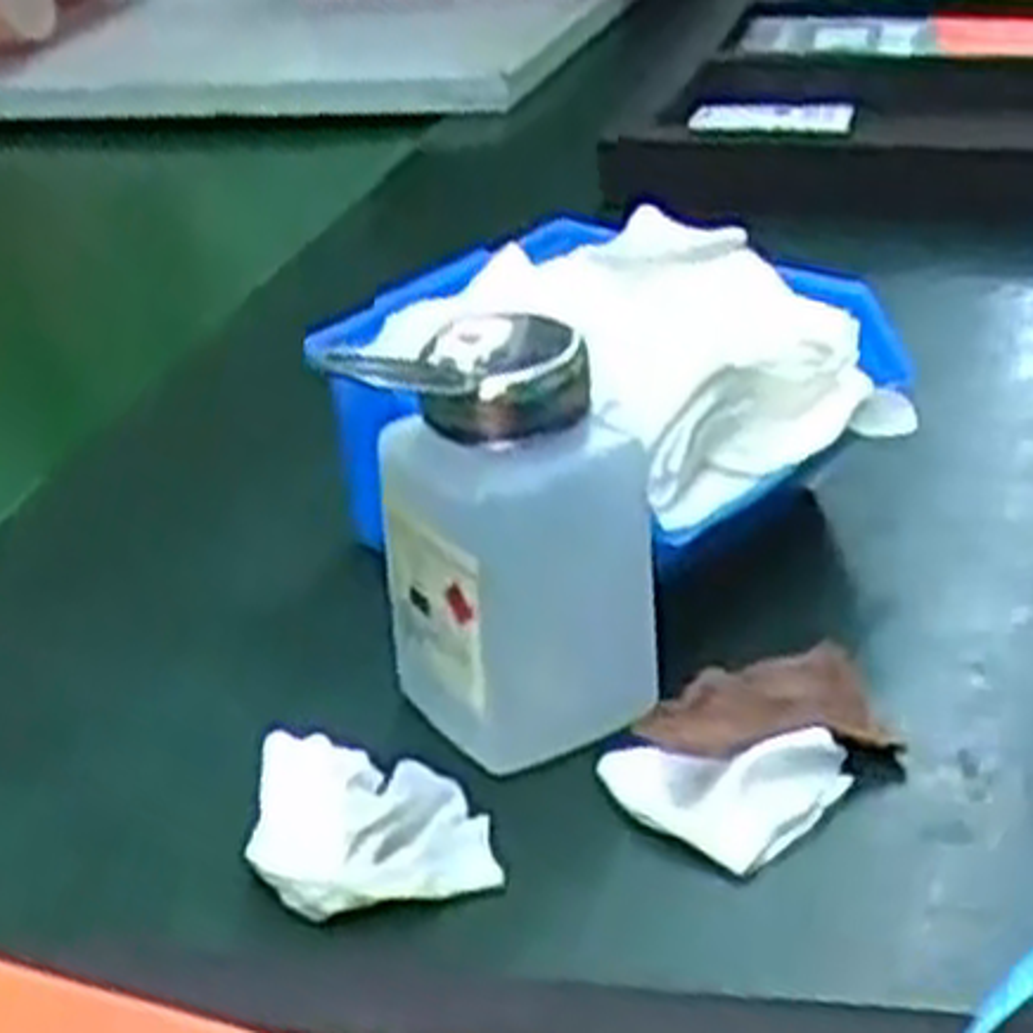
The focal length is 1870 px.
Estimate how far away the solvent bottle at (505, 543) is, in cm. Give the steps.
Edges: (453, 317), (568, 754)
True size ≈ 11.1 cm
Apparent size = sqrt((568 - 453)^2 + (754 - 317)^2) = 452 px
Distance from the camera = focal length * true size / apparent size = 1870 * 11.1 / 452 = 45.9 cm
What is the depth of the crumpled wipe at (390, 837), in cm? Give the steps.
Edges: (243, 849), (493, 849)
True size ≈ 5.8 cm
Apparent size = 493 - 243 = 250 px
Distance from the camera = focal length * true size / apparent size = 1870 * 5.8 / 250 = 43.4 cm
